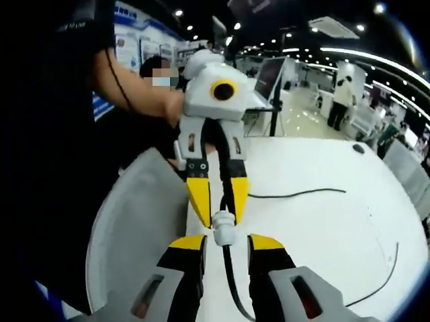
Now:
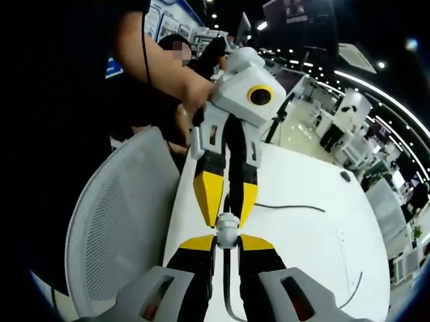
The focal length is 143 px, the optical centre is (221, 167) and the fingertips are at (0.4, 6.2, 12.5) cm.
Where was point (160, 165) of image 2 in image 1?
[167, 181]
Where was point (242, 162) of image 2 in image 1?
[226, 159]
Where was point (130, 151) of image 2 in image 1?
[133, 175]
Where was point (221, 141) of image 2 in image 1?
[200, 146]
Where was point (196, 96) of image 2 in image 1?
[174, 111]
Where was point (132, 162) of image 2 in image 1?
[138, 184]
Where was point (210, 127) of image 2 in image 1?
[188, 136]
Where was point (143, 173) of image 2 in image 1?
[152, 192]
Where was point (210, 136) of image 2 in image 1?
[189, 144]
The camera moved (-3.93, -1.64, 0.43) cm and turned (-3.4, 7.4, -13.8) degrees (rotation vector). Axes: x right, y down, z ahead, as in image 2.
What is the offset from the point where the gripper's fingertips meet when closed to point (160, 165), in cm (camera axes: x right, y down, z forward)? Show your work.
Same point in image 1: (167, 181)
Lens distortion: small
Corrected for the turn = (167, 181) rotated by (3.4, -7.4, 13.8) degrees = (144, 157)
Disparity in x = 144 - 160 = -16 px
Pixels from centre = 144 - 221 = -77 px
Depth = (focal length · move right - pixels from centre · move ahead) / disparity = (143 · (-3.93) - (-77) · 0.43) / (-16) = (-561.99 - (-33.11)) / (-16) = -528.88 / (-16) = 33.1 cm
Right of the camera ≈ -15.0 cm
Down from the camera ≈ -0.4 cm
From the fingertips = (right, down, depth) - fingertips = (-15.0, -0.4, 33.1) - (0.4, 6.2, 12.5) = (-15.4, -6.6, 20.6) cm
If I closed now, would that point be between the fingertips? no
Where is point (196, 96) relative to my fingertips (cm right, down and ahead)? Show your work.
Same point in image 1: (174, 111)
Lens distortion: small
Corrected for the turn = (174, 111) rotated by (3.4, -7.4, 13.8) degrees = (168, 85)
Disparity in x = 168 - 196 = -28 px
Pixels from centre = 168 - 221 = -53 px
Depth = (focal length · move right - pixels from centre · move ahead) / disparity = (143 · (-3.93) - (-53) · 0.43) / (-28) = (-561.99 - (-22.79)) / (-28) = -539.2 / (-28) = 19.3 cm
Right of the camera ≈ -3.7 cm
Down from the camera ≈ -10.6 cm
From the fingertips = (right, down, depth) - fingertips = (-3.7, -10.6, 19.3) - (0.4, 6.2, 12.5) = (-4.1, -16.8, 6.8) cm
If I closed now, would that point be between the fingertips? no
